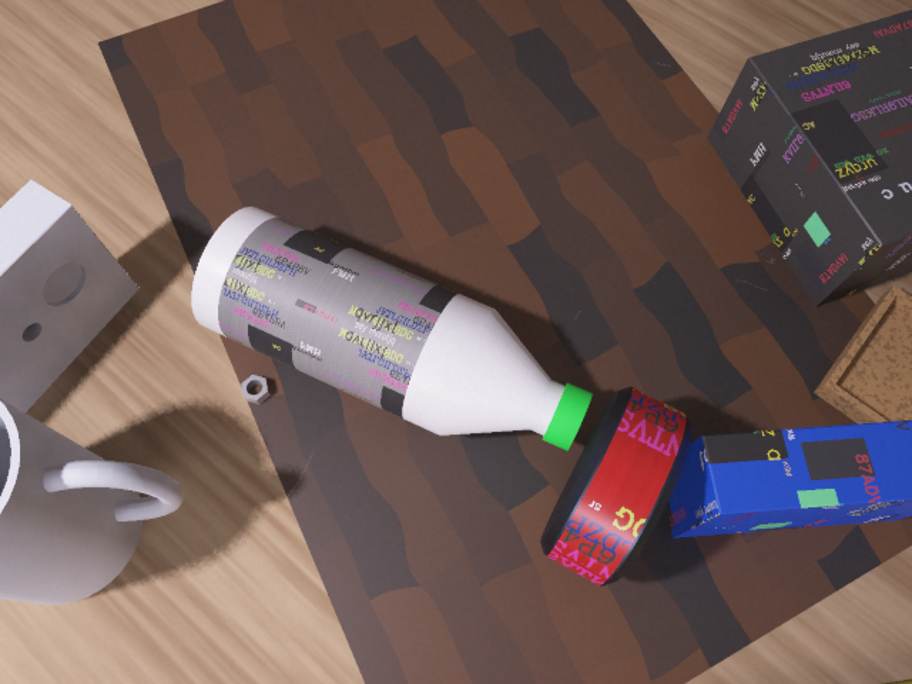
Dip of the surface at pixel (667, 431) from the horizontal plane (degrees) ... 27
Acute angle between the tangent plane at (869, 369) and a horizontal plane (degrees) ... 0
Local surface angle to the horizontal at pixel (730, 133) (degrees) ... 90
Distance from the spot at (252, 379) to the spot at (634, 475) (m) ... 0.204
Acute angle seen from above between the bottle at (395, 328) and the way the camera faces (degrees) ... 67
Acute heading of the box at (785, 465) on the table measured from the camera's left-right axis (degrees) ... 5
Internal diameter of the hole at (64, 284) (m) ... 0.024
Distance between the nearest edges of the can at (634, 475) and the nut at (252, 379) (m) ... 0.158
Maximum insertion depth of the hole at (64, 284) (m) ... 0.003
